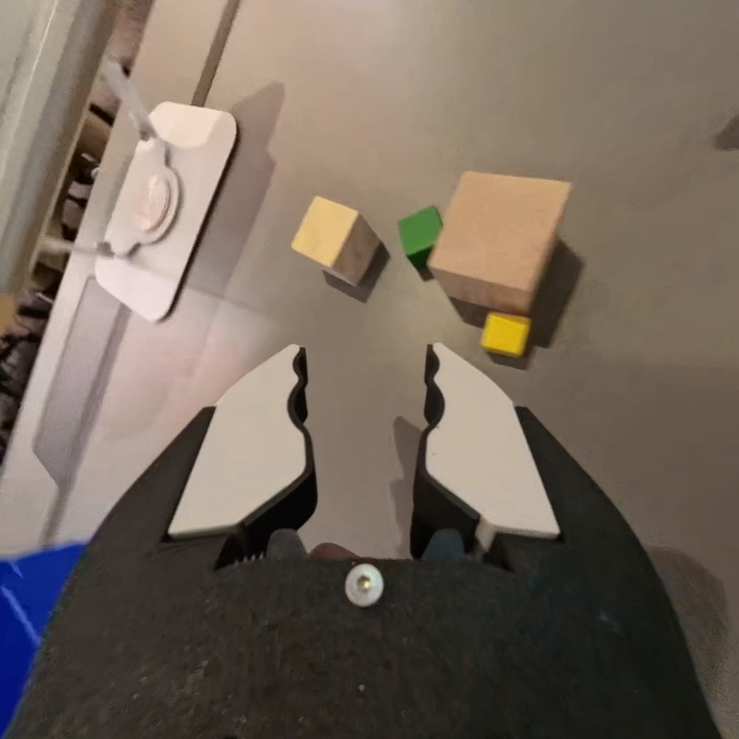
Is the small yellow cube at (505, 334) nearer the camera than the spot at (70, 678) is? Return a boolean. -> False
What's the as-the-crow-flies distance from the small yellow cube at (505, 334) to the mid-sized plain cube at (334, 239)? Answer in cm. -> 12.1cm
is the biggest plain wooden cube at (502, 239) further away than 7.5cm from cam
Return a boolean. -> True
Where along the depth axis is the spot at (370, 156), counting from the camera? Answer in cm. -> Somewhere near 24.0cm.
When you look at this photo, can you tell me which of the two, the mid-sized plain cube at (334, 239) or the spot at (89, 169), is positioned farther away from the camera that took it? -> The spot at (89, 169), I'd say.
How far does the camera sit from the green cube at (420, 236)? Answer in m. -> The camera is 0.191m from the green cube at (420, 236).
